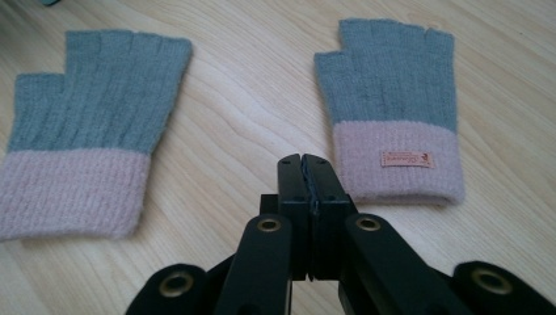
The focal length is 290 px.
<question>Work out how far the spot at 418,192 is from the camera's viewpoint. Answer in a sentence.</question>
<answer>The picture puts the spot at 418,192 at a depth of 0.175 m.</answer>
<question>Give an estimate of the distance between the spot at 387,127 and the spot at 104,215. Answer in a sentence.</question>
<answer>Going straight from the spot at 387,127 to the spot at 104,215 covers 0.187 m.</answer>
<question>Which is further off, the spot at 104,215 or the spot at 387,127? Answer in a sentence.</question>
<answer>In this photo, of the spot at 104,215 and the spot at 387,127, the more distant one is the spot at 387,127.</answer>
